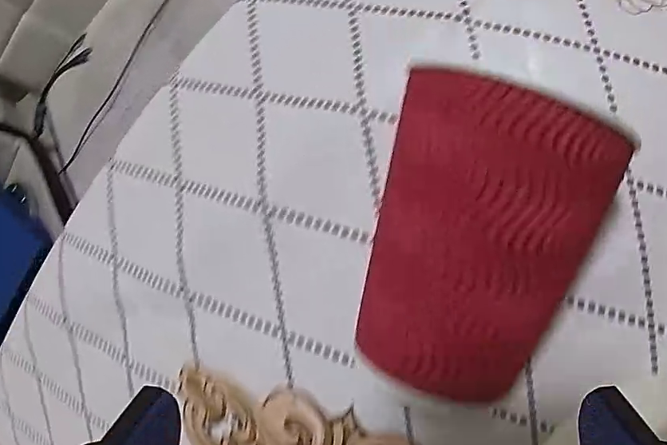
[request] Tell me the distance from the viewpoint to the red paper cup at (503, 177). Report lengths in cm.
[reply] 14.0 cm
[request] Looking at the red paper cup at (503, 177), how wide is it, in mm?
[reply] 70 mm
